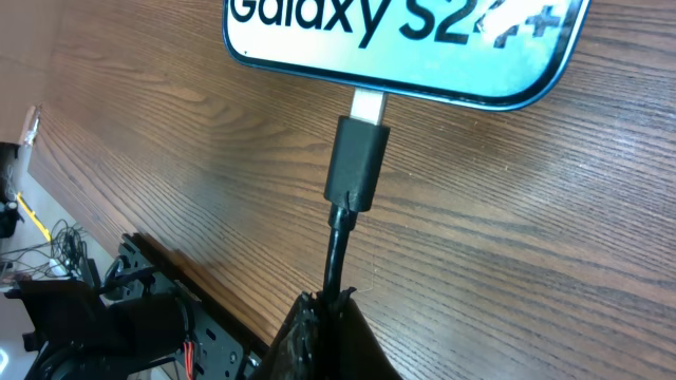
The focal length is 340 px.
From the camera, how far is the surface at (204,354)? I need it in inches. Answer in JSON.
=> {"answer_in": 13.5}
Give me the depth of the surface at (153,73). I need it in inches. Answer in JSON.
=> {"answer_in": 18.1}
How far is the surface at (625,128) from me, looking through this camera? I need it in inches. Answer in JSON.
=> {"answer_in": 8.0}
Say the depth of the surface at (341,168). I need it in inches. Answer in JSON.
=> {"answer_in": 3.4}
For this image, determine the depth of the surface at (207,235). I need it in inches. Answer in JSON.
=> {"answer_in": 15.3}
